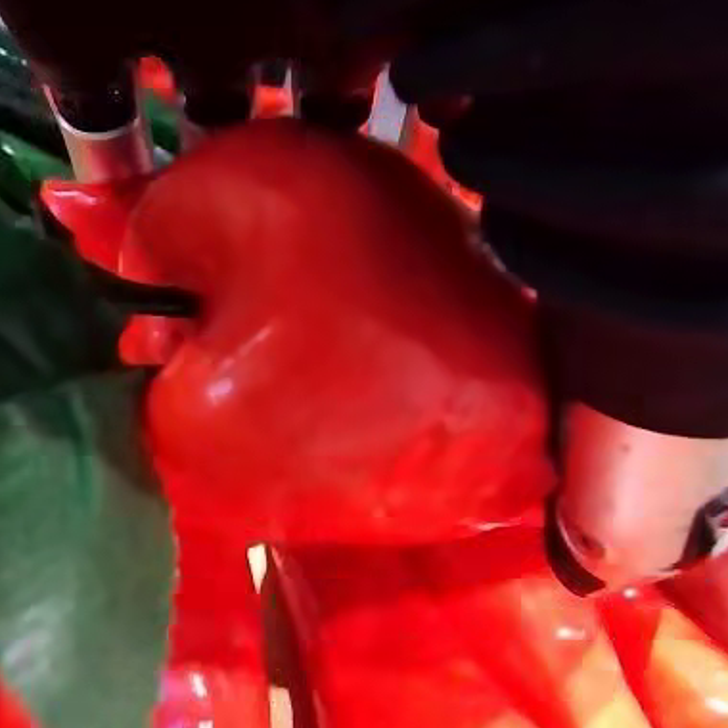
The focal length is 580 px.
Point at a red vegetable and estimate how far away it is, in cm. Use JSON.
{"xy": [349, 391], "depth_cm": 7.4}
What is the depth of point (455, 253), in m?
0.074
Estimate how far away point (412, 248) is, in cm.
7.3
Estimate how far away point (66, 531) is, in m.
0.064
